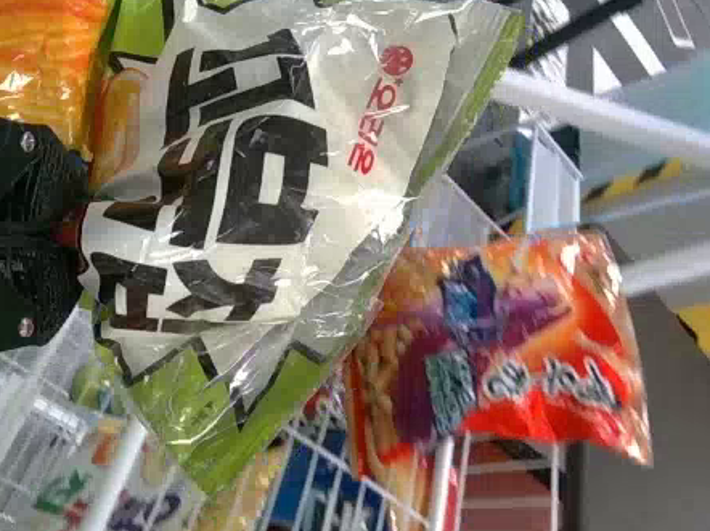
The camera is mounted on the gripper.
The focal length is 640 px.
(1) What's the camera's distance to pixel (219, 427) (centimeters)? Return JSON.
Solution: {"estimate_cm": 16.9}
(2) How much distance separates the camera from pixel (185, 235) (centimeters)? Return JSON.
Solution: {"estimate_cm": 15.3}
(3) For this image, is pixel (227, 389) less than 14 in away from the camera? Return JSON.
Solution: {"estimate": true}
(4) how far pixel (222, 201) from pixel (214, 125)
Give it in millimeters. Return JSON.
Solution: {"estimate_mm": 24}
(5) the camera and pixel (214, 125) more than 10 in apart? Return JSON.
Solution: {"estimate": false}
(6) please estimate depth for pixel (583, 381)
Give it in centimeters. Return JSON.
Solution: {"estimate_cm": 42.7}
